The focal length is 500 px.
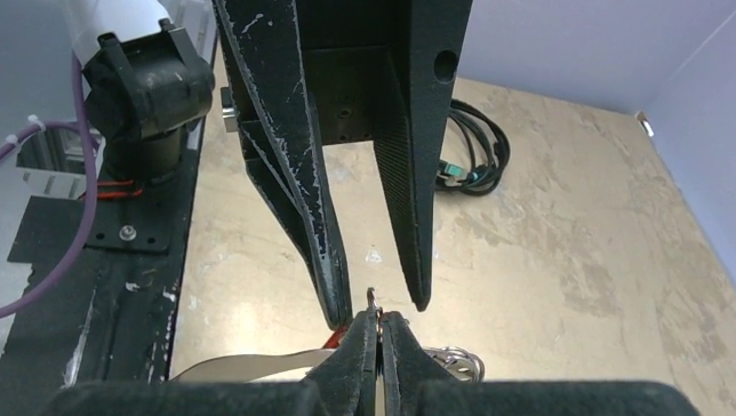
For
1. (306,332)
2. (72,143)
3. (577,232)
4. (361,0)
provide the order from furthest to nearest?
1. (577,232)
2. (72,143)
3. (306,332)
4. (361,0)

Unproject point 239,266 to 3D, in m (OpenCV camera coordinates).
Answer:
(-0.118, 0.054, 0.462)

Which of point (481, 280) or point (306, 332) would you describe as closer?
point (306, 332)

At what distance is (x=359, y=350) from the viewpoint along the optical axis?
0.106m

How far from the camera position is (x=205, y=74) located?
407 millimetres

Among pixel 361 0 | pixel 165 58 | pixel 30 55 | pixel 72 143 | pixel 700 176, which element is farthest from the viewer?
pixel 700 176

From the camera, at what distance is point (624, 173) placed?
2.440 ft

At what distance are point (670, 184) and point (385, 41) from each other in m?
0.771

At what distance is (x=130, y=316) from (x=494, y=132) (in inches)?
19.53

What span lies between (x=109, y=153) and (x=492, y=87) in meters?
0.552

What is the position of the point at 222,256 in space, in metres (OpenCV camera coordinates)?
(-0.134, 0.045, 0.463)

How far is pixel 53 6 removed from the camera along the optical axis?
0.585 meters

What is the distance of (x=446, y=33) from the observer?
0.462 ft

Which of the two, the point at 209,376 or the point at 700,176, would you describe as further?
the point at 700,176

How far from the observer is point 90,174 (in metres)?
0.372

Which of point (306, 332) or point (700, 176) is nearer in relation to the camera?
point (306, 332)

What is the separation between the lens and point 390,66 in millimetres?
158

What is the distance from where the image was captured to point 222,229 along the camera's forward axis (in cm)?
48.1

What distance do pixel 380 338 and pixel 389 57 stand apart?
8.9cm

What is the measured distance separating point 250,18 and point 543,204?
0.578 meters

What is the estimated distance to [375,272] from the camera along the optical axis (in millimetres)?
499

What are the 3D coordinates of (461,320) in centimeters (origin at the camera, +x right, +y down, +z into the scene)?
(9.4, 11.3, 49.5)
